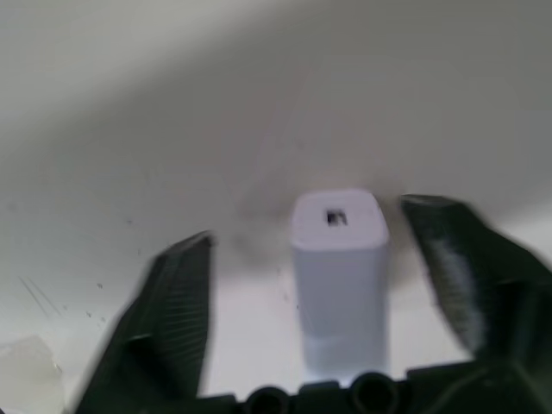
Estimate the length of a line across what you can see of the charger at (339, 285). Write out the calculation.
Physical span ≈ 2.4 cm
Edge pixels: (296, 288), (387, 282)
Apparent span = sqrt((387 - 296)^2 + (288 - 282)^2) = 91 px
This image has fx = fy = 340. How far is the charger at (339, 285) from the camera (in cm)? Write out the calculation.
Distance = focal length * physical span / apparent span = 340 * 2.4 / 91 = 9.0 cm
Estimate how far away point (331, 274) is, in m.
0.086
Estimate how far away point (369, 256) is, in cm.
8.4
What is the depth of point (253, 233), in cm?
11.6
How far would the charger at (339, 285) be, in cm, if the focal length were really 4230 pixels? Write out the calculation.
Distance = focal length * physical span / apparent span = 4230 * 2.4 / 91 = 111.6 cm
